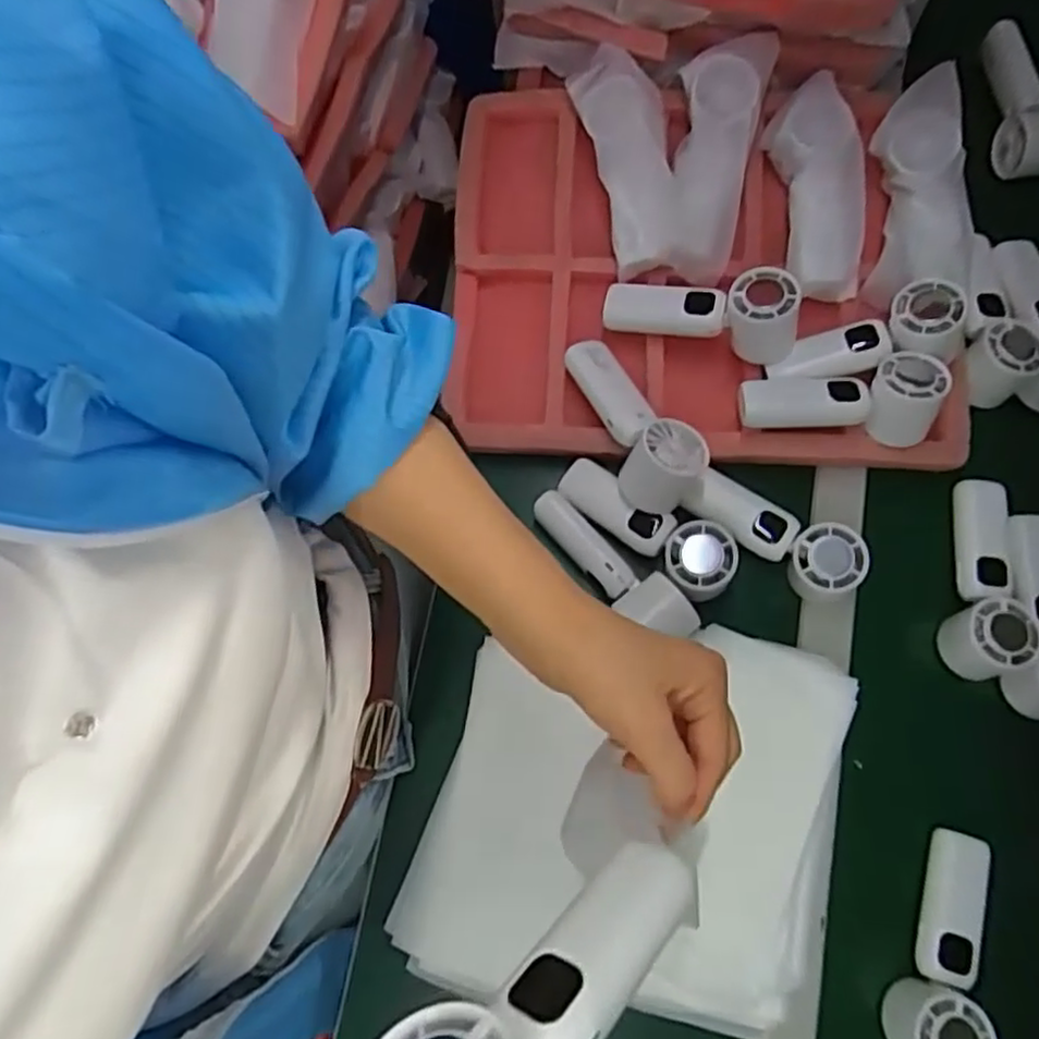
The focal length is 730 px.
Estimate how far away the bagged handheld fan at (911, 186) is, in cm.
61.1
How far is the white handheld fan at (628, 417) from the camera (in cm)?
57.2
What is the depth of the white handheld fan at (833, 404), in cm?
57.8
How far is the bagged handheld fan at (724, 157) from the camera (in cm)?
60.9
